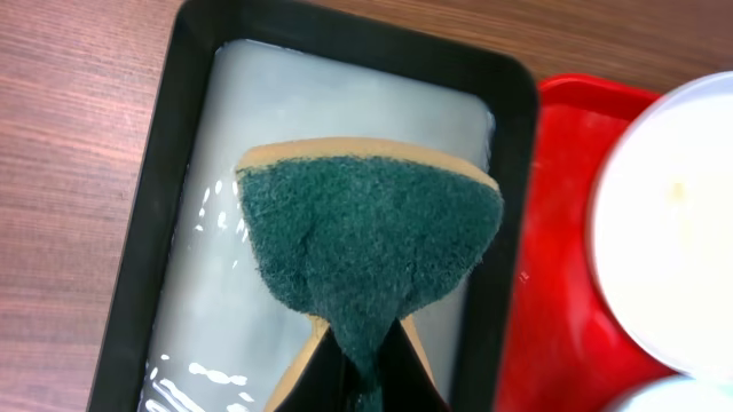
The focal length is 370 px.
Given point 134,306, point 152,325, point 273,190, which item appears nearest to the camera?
point 273,190

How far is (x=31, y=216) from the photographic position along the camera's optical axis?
0.657 feet

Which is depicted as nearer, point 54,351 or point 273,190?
point 273,190

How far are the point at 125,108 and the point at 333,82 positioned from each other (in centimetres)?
12.0

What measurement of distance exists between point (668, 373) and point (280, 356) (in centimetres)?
25.6

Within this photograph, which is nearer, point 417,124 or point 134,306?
point 134,306

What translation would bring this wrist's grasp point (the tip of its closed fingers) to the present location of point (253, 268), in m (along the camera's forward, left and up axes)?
(0.116, 0.064, -0.001)

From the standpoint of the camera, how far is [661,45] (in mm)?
257

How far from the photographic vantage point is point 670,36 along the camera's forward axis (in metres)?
0.258

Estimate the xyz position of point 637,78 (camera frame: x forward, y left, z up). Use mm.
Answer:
(253, -186, 89)

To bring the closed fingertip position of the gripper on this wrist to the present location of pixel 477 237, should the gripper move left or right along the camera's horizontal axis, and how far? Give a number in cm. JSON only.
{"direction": "right", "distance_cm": 2.5}

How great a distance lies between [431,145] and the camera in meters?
0.228

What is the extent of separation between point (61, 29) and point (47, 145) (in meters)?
0.067

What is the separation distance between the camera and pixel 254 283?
8.33 inches

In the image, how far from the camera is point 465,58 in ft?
0.658

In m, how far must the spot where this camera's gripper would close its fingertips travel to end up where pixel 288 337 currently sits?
0.132

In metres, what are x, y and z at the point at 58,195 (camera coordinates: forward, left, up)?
(0.203, 0.170, 0.007)

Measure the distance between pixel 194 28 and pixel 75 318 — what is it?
0.551ft

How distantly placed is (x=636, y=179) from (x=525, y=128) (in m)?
0.100

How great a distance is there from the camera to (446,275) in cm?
8.4

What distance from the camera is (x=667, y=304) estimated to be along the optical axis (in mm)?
244

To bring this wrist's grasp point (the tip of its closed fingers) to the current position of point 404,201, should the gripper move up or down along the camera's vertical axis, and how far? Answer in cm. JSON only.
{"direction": "up", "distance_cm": 3.5}

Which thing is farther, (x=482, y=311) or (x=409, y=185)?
(x=482, y=311)

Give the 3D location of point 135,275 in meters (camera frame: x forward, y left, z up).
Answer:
(0.176, 0.110, -0.032)

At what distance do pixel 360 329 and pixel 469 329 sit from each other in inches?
6.25

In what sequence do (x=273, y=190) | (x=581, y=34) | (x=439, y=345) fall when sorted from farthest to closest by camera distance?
(x=581, y=34)
(x=439, y=345)
(x=273, y=190)

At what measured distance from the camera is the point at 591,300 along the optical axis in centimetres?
24.0
